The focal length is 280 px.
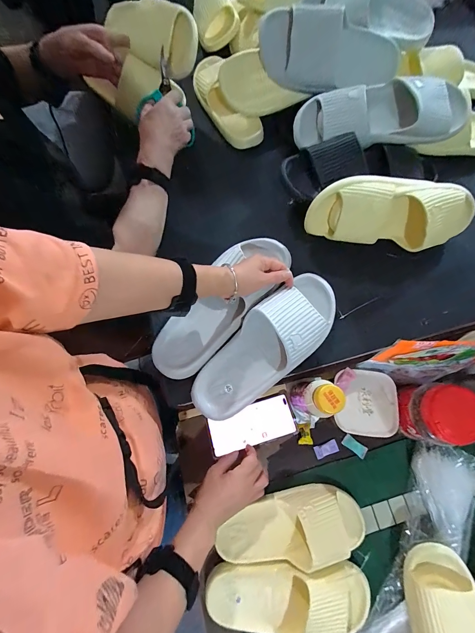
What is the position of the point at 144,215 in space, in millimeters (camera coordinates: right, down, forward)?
(-155, -170, 481)

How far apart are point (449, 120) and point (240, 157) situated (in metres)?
0.388

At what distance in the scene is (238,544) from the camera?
0.463 meters

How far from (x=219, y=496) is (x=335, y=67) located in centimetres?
82.4

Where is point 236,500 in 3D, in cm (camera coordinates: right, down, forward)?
(0.0, 28.3, 43.1)

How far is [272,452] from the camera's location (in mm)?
521

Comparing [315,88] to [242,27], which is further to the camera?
[242,27]

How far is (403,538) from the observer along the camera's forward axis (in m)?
0.466

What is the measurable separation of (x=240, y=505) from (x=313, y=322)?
1.017ft

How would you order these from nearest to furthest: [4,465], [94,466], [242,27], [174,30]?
[4,465]
[94,466]
[174,30]
[242,27]

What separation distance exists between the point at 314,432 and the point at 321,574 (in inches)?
8.04

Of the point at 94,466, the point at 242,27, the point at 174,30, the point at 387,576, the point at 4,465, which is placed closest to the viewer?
the point at 4,465

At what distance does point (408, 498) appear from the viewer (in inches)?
19.12

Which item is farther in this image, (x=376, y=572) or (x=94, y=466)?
(x=376, y=572)

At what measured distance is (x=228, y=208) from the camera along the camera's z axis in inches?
22.63

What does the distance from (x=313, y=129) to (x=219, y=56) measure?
1.013 feet

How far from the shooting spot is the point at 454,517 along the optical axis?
44.8 centimetres

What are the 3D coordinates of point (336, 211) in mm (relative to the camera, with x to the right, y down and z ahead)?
(174, -184, 484)

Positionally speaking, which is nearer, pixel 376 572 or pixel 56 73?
pixel 376 572

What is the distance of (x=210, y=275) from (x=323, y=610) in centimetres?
51.6

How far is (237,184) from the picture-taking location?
0.589m

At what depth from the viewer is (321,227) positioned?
1.671ft

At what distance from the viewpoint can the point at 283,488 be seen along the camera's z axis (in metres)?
0.500
